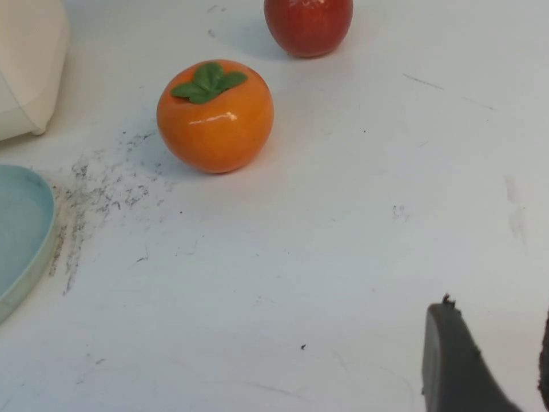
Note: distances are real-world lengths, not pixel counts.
What's the spatial distance between pixel (132,94) and pixel (368,90)?
Answer:
Approximately 227 mm
what's the real distance pixel (145,373) to pixel (397,264)
Answer:
Approximately 148 mm
What's the range from the camera to pixel (411,285)?
Answer:
Approximately 277 mm
Pixel (145,373) is how far from the camera?
Answer:
Approximately 271 mm
what is distance between pixel (411,285) and pixel (294,333)
Answer:
Approximately 68 mm
I want to know how far pixel (368,90) is from the camera.
Answer:
Approximately 430 mm
In this picture, how far from the camera is pixel (294,333)?
Answer:
Approximately 270 mm
Is pixel (408,371) or is pixel (397,264) the farther one from the camera?
Answer:
Pixel (397,264)
